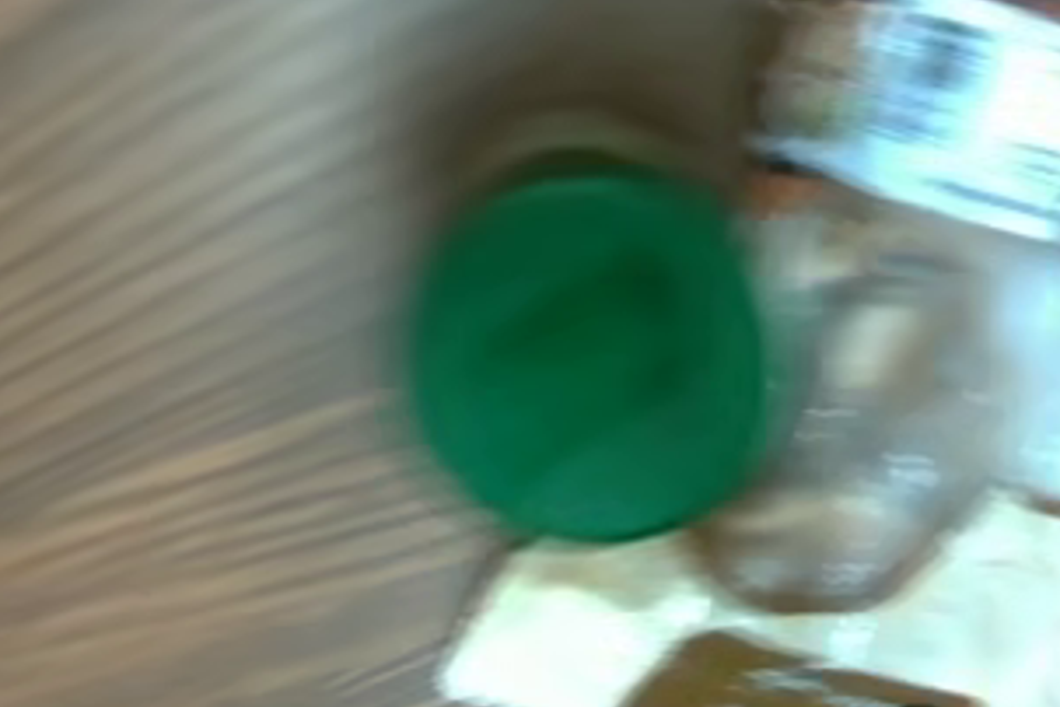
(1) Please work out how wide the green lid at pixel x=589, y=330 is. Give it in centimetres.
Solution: about 5.7 centimetres
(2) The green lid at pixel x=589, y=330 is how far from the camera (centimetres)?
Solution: about 18.4 centimetres
